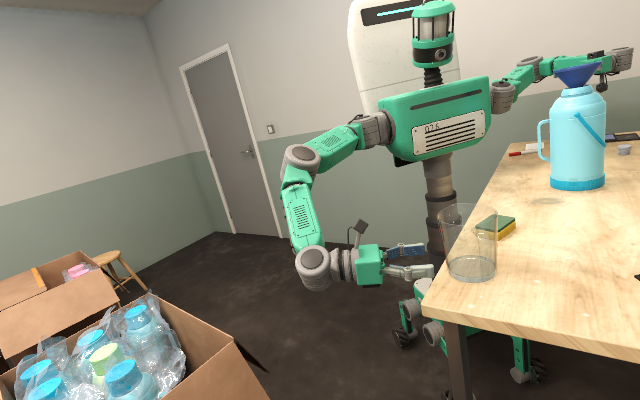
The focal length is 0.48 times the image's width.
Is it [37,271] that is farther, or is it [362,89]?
[37,271]

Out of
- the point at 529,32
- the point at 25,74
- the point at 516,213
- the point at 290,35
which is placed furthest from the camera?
the point at 25,74

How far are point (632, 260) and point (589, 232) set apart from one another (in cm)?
13.8

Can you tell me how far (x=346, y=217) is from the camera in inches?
116.79

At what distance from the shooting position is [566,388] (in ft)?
4.304

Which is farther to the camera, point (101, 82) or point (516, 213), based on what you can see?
point (101, 82)

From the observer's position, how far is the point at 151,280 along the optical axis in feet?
10.783

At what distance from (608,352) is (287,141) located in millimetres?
2783

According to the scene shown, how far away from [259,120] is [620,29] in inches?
103.01

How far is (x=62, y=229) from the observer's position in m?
3.057

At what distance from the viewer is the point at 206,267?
3.289 m

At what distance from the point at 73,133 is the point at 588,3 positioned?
4.070 meters

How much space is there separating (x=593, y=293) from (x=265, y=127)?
2905 millimetres

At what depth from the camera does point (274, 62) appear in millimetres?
2806

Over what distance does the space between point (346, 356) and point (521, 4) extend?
213.6cm

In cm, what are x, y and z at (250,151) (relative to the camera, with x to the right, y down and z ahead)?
(-73.8, -51.5, 338.5)

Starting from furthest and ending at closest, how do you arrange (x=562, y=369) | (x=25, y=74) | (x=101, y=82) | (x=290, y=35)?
(x=101, y=82) > (x=25, y=74) > (x=290, y=35) > (x=562, y=369)

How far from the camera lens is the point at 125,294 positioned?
310.6 cm

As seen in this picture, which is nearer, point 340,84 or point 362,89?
point 362,89

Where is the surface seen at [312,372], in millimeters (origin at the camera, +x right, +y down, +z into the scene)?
(-40, 911, 1684)

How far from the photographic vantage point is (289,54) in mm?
2688

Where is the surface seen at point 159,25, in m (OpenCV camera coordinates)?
(-1.769, -1.924, 3.515)

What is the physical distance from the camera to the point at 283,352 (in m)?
1.873
